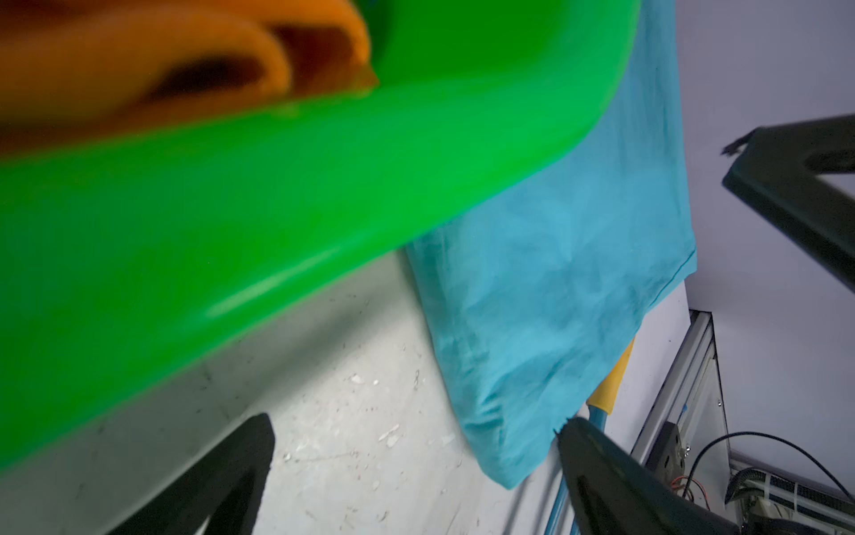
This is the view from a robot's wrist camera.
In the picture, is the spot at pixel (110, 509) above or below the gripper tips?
Below.
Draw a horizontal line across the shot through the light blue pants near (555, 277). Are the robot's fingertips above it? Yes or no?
No.
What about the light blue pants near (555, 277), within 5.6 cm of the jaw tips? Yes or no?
No.
